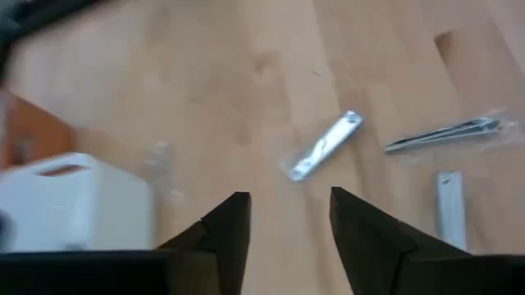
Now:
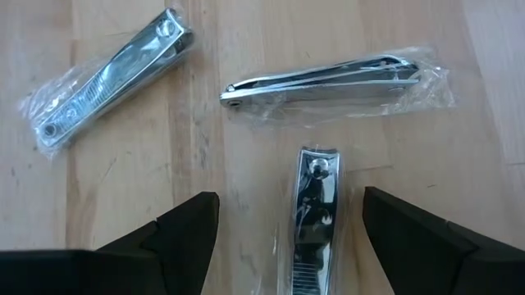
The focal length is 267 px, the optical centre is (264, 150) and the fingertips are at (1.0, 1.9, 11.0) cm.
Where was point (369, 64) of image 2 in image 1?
[468, 123]
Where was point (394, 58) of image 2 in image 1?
[483, 119]
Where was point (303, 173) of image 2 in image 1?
[439, 184]
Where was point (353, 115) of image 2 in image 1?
[463, 151]
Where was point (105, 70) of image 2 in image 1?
[319, 142]
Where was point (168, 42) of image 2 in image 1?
[351, 125]
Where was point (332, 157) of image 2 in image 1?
[455, 175]
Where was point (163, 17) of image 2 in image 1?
[347, 114]
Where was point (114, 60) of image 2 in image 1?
[322, 137]
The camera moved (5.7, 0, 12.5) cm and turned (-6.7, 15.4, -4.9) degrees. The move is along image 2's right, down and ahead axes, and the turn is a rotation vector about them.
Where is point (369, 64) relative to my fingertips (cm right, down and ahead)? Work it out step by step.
Same point in image 1: (468, 123)
Lens distortion: small
With the camera's turn undone = (468, 123) rotated by (6.7, -15.4, 4.9) degrees = (376, 110)
Parallax in y = 110 - 64 = 46 px
Pixels from centre = 110 - 150 = -40 px
Depth = (focal length * move down - pixels from centre * move ahead) / parallax = (267 * 0 - (-40) * 12.5) / 46 = (0 - (-500)) / 46 = 500 / 46 = 10.9 cm
Right of the camera = (x - centre x) * depth / focal length = (369 - 264) * 10.9 / 267 = 4.3 cm
Down from the camera = (y - centre y) * depth / focal length = (64 - 150) * 10.9 / 267 = -3.5 cm
From the fingertips = (right, down, depth) - fingertips = (4.3, -3.5, 10.9) - (1.0, 1.9, 11.0) = (3.3, -5.4, -0.1) cm
Between the fingers? no
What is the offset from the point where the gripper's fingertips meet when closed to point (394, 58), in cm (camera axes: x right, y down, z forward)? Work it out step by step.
Same point in image 1: (483, 119)
Lens distortion: small
With the camera's turn undone = (483, 119) rotated by (6.7, -15.4, 4.9) degrees = (388, 108)
Parallax in y = 108 - 58 = 50 px
Pixels from centre = 108 - 150 = -42 px
Depth = (focal length * move down - pixels from centre * move ahead) / parallax = (267 * 0 - (-42) * 12.5) / 50 = (0 - (-525)) / 50 = 525 / 50 = 10.5 cm
Right of the camera = (x - centre x) * depth / focal length = (394 - 264) * 10.5 / 267 = 5.1 cm
Down from the camera = (y - centre y) * depth / focal length = (58 - 150) * 10.5 / 267 = -3.6 cm
From the fingertips = (right, down, depth) - fingertips = (5.1, -3.6, 10.5) - (1.0, 1.9, 11.0) = (4.1, -5.5, -0.5) cm
Between the fingers? no
